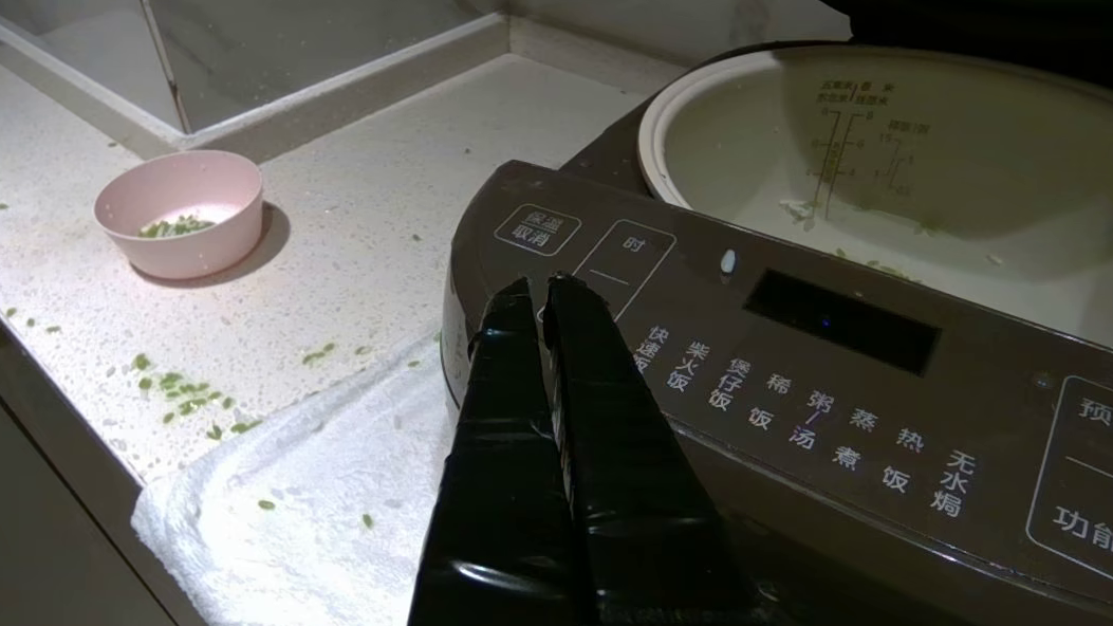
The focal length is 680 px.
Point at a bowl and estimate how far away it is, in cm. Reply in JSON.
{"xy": [181, 212], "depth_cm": 55.1}
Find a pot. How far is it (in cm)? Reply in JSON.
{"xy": [926, 170], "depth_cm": 38.2}
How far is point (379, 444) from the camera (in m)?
0.380
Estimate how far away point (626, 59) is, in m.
0.721
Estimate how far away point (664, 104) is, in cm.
31.4
